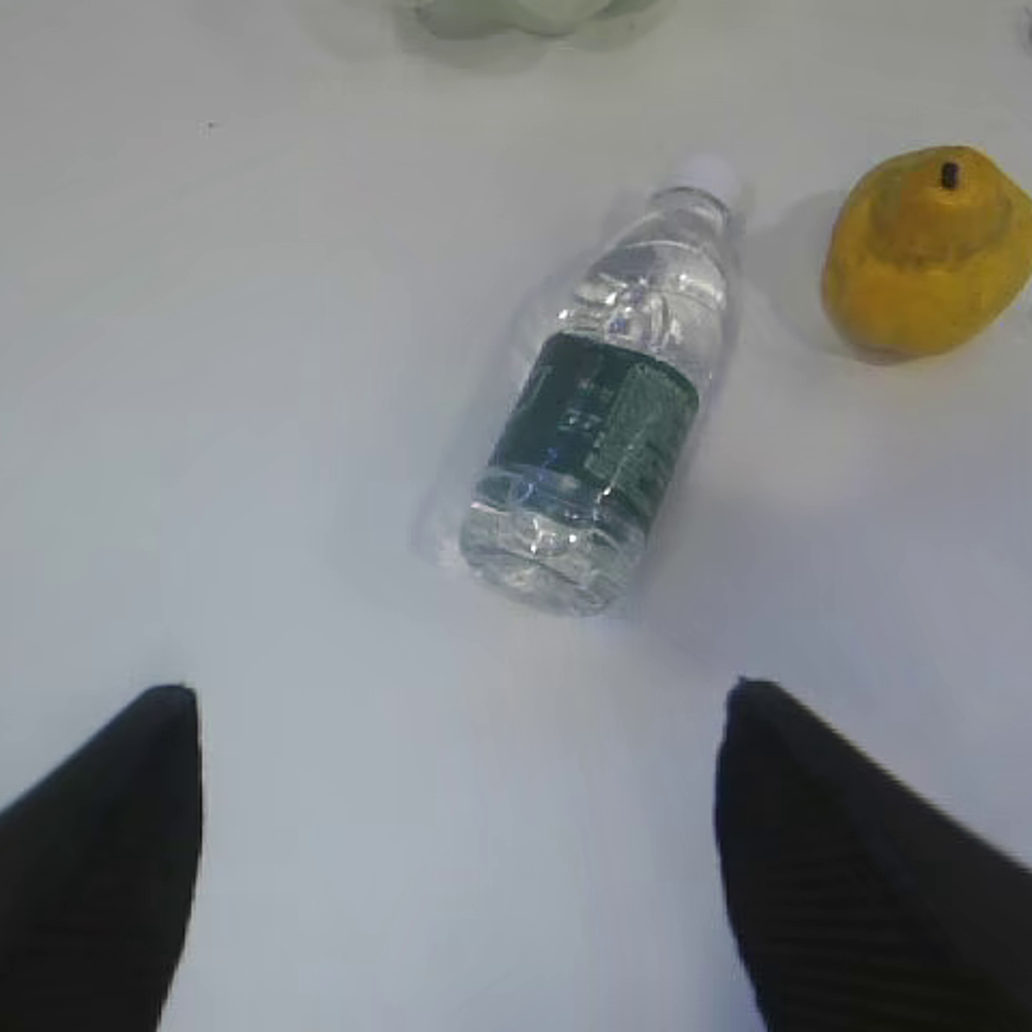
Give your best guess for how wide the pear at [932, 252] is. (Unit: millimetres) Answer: 77 mm.
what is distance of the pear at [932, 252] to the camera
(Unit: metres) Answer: 0.350 m.
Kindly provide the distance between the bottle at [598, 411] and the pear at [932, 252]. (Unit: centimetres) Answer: 12.2 cm.
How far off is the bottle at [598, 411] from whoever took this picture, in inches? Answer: 13.6 in.
